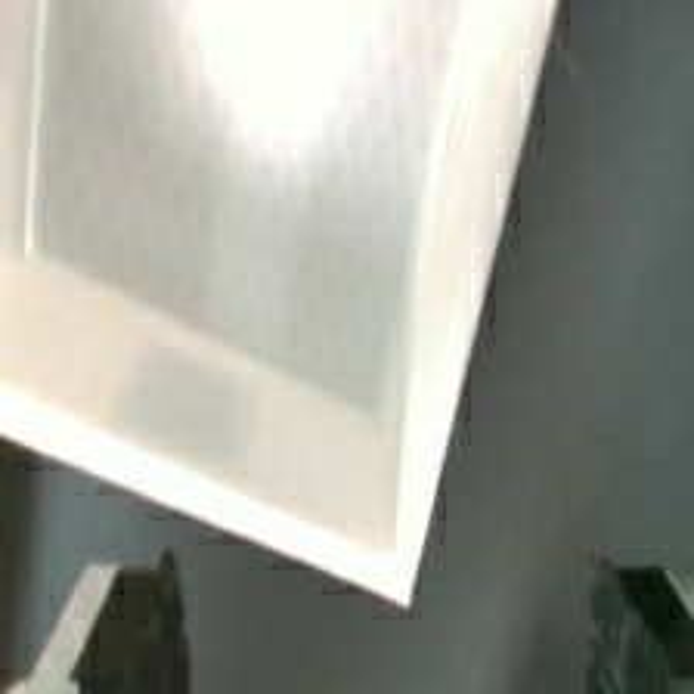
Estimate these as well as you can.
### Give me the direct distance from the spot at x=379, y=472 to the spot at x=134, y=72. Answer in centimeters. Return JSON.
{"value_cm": 8.1}

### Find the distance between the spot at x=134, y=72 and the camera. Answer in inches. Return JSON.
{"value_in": 4.7}

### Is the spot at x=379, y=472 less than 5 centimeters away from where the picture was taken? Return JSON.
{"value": false}

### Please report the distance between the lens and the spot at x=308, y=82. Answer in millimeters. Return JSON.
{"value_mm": 121}

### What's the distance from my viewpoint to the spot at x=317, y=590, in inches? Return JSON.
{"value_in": 6.2}

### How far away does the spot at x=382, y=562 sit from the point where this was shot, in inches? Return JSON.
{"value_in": 4.1}

